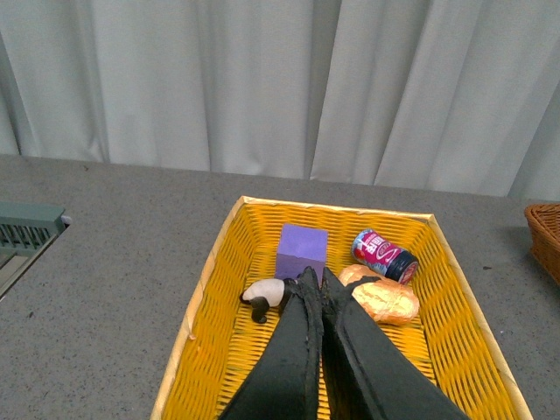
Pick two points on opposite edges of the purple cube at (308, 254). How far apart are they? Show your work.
Physical size ≈ 5.7 cm
Opposite edges: (278, 250), (326, 257)
Apparent size = sqrt((326 - 278)^2 + (257 - 250)^2) = 49 px
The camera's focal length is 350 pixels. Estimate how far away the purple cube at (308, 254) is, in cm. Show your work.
Depth = focal length * physical size / apparent size = 350 * 5.7 / 49 = 40.7 cm
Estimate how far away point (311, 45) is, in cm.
55.2
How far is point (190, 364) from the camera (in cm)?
30.5
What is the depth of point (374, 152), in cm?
65.9
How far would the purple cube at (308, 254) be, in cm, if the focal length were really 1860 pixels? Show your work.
Depth = focal length * physical size / apparent size = 1860 * 5.7 / 49 = 216.4 cm
